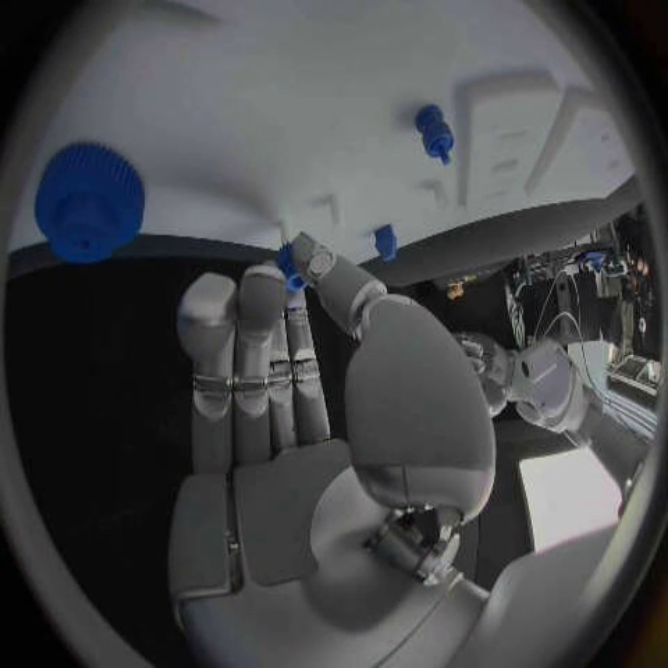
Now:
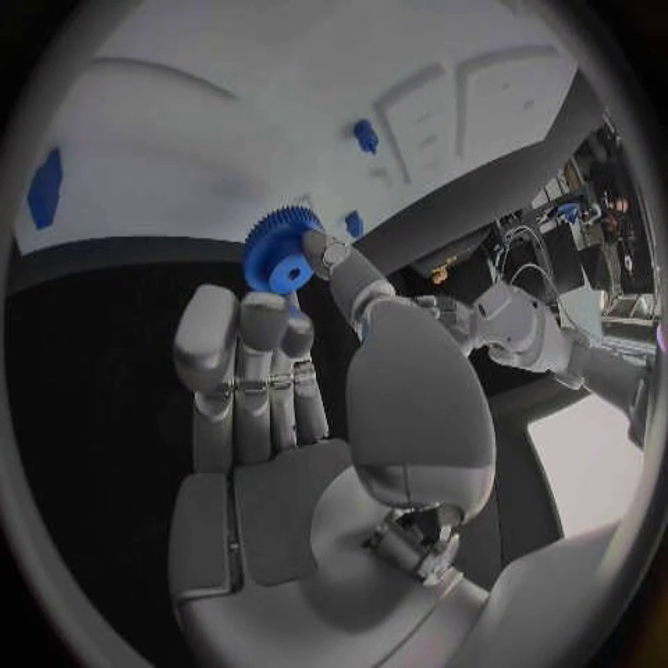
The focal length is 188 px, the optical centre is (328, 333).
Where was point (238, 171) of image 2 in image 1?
[225, 152]
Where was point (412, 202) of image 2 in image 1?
[456, 226]
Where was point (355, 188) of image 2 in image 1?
[397, 199]
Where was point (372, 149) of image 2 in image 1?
[443, 154]
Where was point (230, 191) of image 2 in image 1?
[215, 180]
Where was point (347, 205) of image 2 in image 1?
[380, 216]
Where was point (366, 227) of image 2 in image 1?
[399, 244]
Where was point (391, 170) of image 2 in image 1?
[448, 187]
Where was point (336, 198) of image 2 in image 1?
[369, 206]
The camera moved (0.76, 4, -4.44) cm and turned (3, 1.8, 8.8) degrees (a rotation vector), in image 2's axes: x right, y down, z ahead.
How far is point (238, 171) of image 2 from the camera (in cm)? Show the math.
In image 1: (225, 152)
Lens distortion: too large to triangulate
Depth by eye ≈ 10.8 cm
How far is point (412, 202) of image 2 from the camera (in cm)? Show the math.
In image 1: (456, 226)
Lens distortion: too large to triangulate
Depth by eye ≈ 23.6 cm
